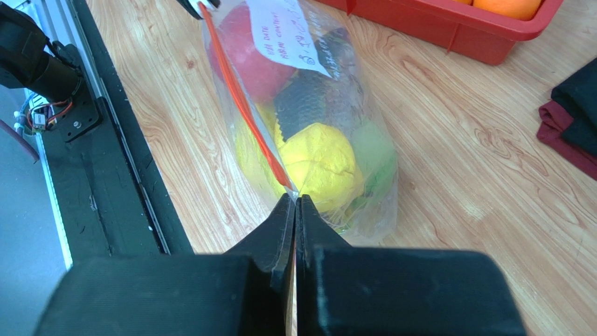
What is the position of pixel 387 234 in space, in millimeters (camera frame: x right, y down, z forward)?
(98, 72, 318)

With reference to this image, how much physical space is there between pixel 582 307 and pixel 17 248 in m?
0.678

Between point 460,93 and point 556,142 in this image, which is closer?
point 556,142

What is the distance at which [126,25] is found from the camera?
1.779 feet

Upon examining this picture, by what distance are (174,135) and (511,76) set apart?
44.2 cm

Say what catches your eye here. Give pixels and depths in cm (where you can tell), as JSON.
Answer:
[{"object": "yellow lemon", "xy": [322, 164]}, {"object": "grey fish", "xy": [308, 101]}, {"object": "red apple", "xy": [252, 59], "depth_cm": 20.6}]

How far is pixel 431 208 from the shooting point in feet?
1.068

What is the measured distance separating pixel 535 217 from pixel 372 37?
28.9cm

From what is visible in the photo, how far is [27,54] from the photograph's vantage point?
40.5 cm

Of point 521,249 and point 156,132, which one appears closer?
point 521,249

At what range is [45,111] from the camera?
50.6 cm

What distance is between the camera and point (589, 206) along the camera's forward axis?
0.961ft

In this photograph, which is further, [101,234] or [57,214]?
[57,214]

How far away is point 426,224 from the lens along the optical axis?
0.322 m

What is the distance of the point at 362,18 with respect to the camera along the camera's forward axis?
0.426m

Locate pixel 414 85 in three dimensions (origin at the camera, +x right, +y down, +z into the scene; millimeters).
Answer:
(150, -102, 376)

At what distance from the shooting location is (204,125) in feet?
1.408

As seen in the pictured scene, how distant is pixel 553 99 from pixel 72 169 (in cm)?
63.0
